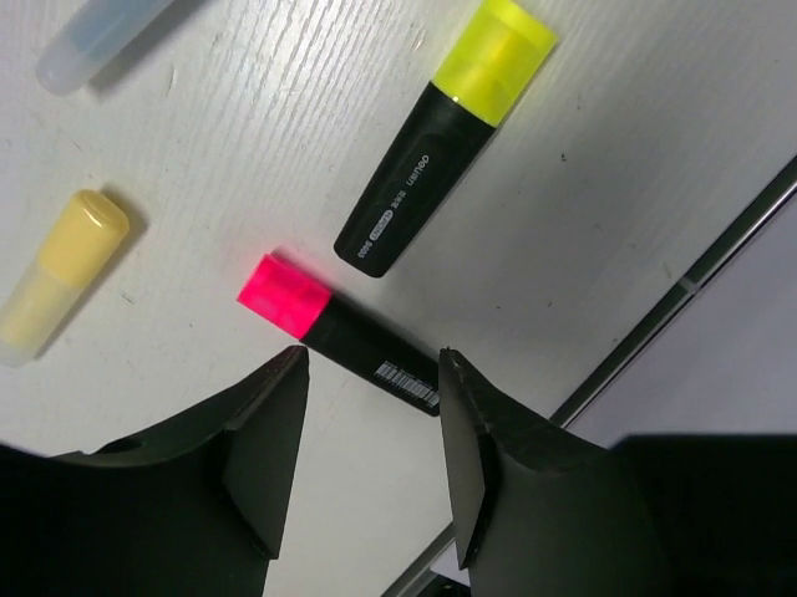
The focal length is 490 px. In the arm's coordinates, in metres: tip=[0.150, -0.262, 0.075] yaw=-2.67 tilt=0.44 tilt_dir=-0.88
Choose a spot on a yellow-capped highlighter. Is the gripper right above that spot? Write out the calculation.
Yellow-capped highlighter: at (504, 44)
Spot straight below the gripper: (394, 275)
Gap right in the image ≈ 0.036 m
Gap up in the image ≈ 0.086 m
Image right, in the arm's axes = (cos(yaw), sin(yaw)) = (cos(-2.67), sin(-2.67)) = (-0.891, -0.454)
Image up, in the arm's axes = (-sin(yaw), cos(yaw)) = (0.454, -0.891)
Move = gap right × image right + gap up × image up = 0.036 × (-0.891, -0.454) + 0.086 × (0.454, -0.891) = (0.007, -0.093) m
Target = tip + move = (0.150, -0.262) + (0.007, -0.093) = (0.157, -0.355) m
Distance to move = √(0.007² + (-0.093)²) = 0.093 m
Lined up (within 0.02 m)? 0.093 ≥ 0.02, so no
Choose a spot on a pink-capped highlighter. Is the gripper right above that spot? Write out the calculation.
Pink-capped highlighter: at (280, 292)
Spot straight below the gripper: (394, 275)
Gap right in the image ≈ -0.045 m
Gap up in the image ≈ -0.004 m
Image right, in the arm's axes = (cos(yaw), sin(yaw)) = (cos(-2.67), sin(-2.67)) = (-0.891, -0.454)
Image up, in the arm's axes = (-sin(yaw), cos(yaw)) = (0.454, -0.891)
Move = gap right × image right + gap up × image up = -0.045 × (-0.891, -0.454) + (-0.004) × (0.454, -0.891) = (0.038, 0.024) m
Target = tip + move = (0.150, -0.262) + (0.038, 0.024) = (0.188, -0.238) m
Distance to move = √(0.038² + 0.024²) = 0.045 m
Lined up (within 0.02 m)? 0.045 ≥ 0.02, so no
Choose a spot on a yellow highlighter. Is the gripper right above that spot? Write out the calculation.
Yellow highlighter: at (90, 230)
Spot straight below the gripper: (394, 275)
Gap right in the image ≈ -0.121 m
Gap up in the image ≈ 0.022 m
Image right, in the arm's axes = (cos(yaw), sin(yaw)) = (cos(-2.67), sin(-2.67)) = (-0.891, -0.454)
Image up, in the arm's axes = (-sin(yaw), cos(yaw)) = (0.454, -0.891)
Move = gap right × image right + gap up × image up = -0.121 × (-0.891, -0.454) + 0.022 × (0.454, -0.891) = (0.118, 0.035) m
Target = tip + move = (0.150, -0.262) + (0.118, 0.035) = (0.268, -0.227) m
Distance to move = √(0.118² + 0.035²) = 0.123 m
Lined up (within 0.02 m)? 0.123 ≥ 0.02, so no
